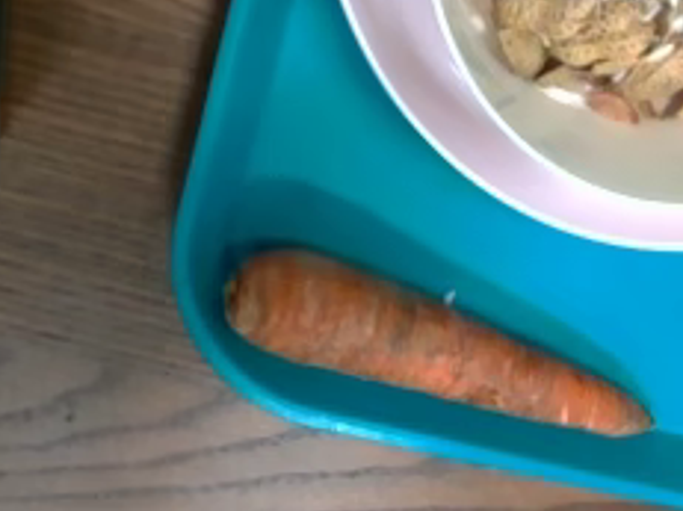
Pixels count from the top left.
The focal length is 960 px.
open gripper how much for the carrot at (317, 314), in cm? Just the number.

2.2

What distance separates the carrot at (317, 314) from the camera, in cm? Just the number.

22.9

